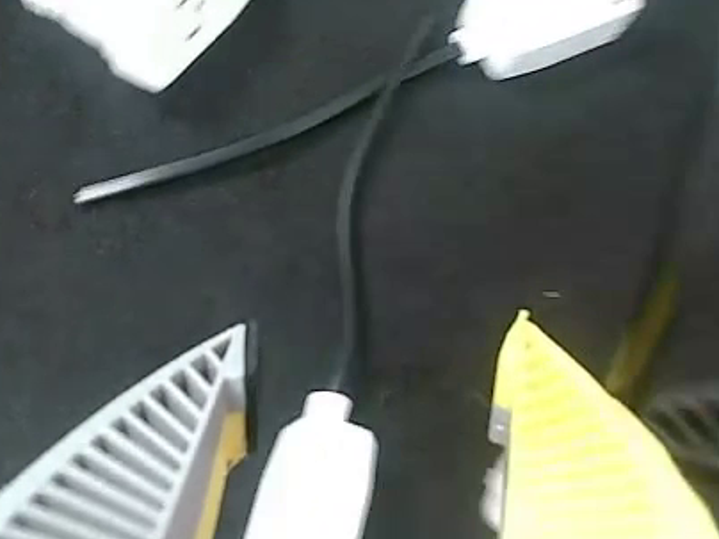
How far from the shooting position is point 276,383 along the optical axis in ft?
0.73

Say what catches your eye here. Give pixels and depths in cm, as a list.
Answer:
- white plug (301,520): 19.3 cm

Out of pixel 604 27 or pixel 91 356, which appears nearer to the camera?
pixel 91 356

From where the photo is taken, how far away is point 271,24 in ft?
0.85

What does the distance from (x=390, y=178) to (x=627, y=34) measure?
10.2cm

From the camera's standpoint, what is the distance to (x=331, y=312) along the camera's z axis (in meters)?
0.23

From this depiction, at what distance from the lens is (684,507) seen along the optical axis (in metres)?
0.09

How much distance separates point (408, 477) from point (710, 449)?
0.10 metres

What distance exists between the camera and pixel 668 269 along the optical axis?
0.25 meters

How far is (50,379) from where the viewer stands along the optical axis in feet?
0.70

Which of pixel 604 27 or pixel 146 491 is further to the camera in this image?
pixel 604 27

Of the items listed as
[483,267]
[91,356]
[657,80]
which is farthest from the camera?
[657,80]

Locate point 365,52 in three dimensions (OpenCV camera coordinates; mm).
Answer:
(2, -71, 262)

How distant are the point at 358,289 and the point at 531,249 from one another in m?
0.06

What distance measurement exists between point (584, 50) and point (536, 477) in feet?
0.66

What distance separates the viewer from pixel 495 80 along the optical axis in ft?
0.87

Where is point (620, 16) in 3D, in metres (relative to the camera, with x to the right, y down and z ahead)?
(0.081, -0.079, 0.256)

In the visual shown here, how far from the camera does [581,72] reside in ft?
0.90
